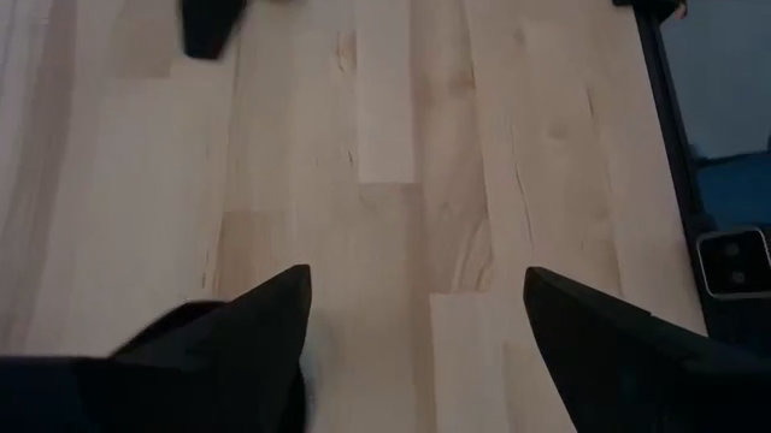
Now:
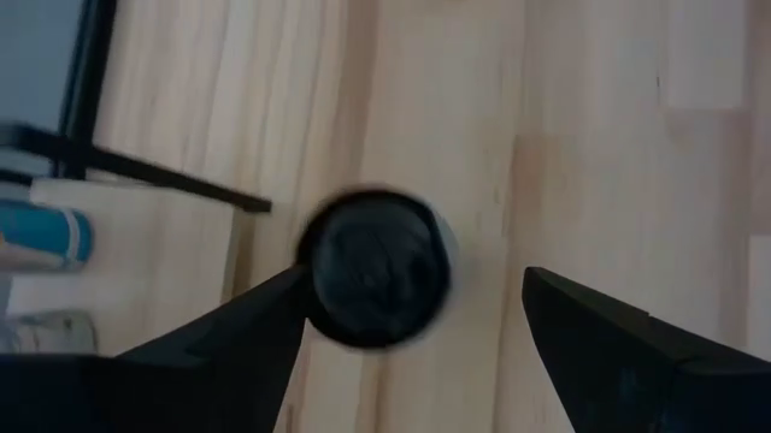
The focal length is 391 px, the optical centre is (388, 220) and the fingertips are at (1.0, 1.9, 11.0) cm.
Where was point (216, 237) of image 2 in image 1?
out of view
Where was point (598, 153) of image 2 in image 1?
[301, 225]
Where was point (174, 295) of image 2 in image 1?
out of view
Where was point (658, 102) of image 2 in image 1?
[350, 176]
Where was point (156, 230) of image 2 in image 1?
out of view
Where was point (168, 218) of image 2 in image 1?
out of view
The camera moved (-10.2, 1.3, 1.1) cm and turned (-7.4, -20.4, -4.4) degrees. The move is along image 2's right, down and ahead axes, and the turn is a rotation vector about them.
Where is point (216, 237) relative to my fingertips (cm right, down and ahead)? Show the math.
In image 1: out of view, so can't triangulate
Estimated depth ≈ 27.3 cm
Right of the camera = (x - centre x) × depth / focal length = (216 - 388) × 27.3 / 391 = -12.0 cm
Down from the camera = (y - centre y) × depth / focal length = (237 - 220) × 27.3 / 391 = 1.2 cm
Offset = (right, down, depth) - fingertips = (-12.0, 1.2, 27.3) - (1.0, 1.9, 11.0) = (-13.0, -0.7, 16.3) cm
Would closing now pinch that exact spot? no
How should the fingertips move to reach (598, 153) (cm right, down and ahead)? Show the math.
In image 1: (301, 225)
Lens distortion: small
Without the rotation = (301, 225) rotated by (7.4, 20.4, 4.4) degrees = (444, 173)
Disparity in x = 444 - 598 = -154 px
Pixels from centre = 444 - 388 = 56 px
Depth = (focal length × move right - pixels from centre × move ahead) / disparity = (391 × (-10.2) - 56 × 1.1) / (-154) = (-3988.2 - 61.6) / (-154) = -4049.8 / (-154) = 26.3 cm
Right of the camera = (x - centre x) × depth / focal length = (598 - 388) × 26.3 / 391 = 14.1 cm
Down from the camera = (y - centre y) × depth / focal length = (153 - 220) × 26.3 / 391 = -4.5 cm
Offset = (right, down, depth) - fingertips = (14.1, -4.5, 26.3) - (1.0, 1.9, 11.0) = (13.1, -6.4, 15.3) cm
Would closing now pinch that exact spot? no
